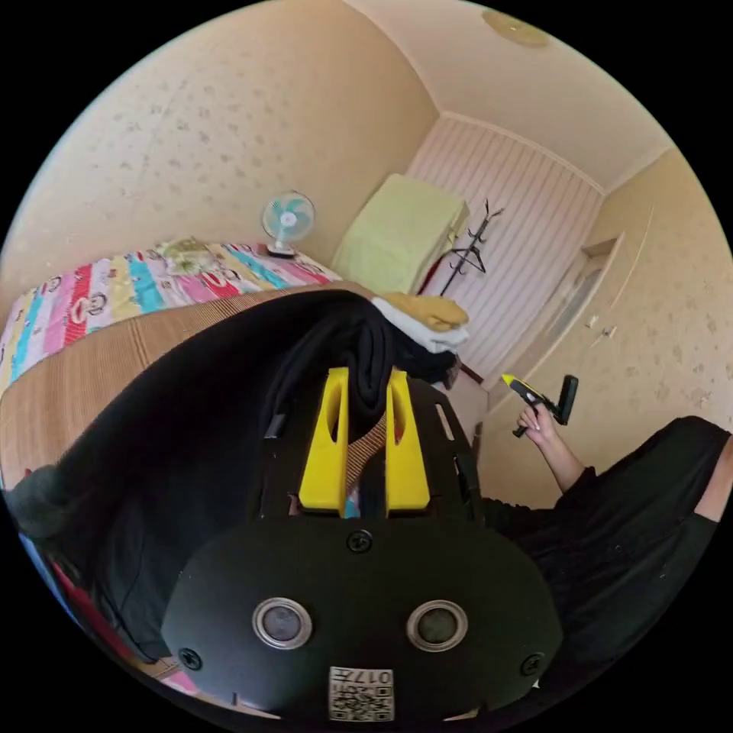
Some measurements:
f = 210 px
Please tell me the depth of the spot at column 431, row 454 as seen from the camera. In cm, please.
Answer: About 8 cm.
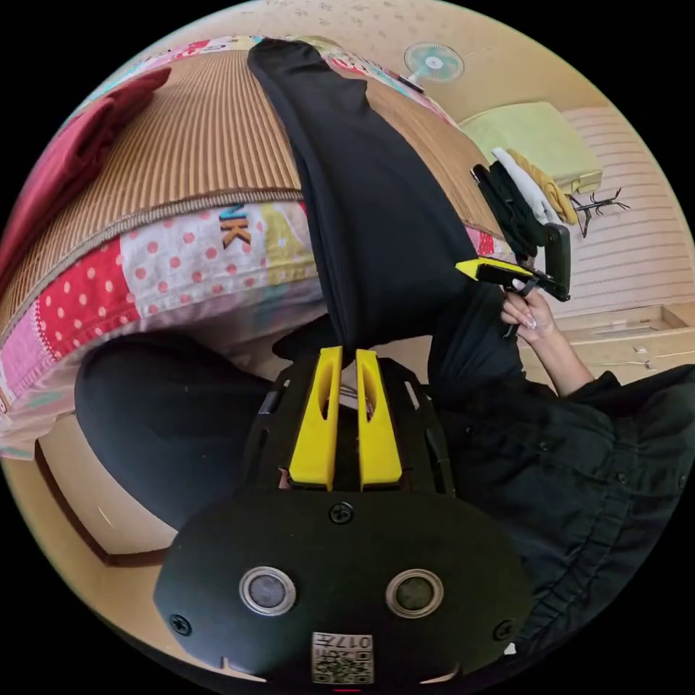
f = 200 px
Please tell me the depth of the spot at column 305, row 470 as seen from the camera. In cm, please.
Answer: About 6 cm.
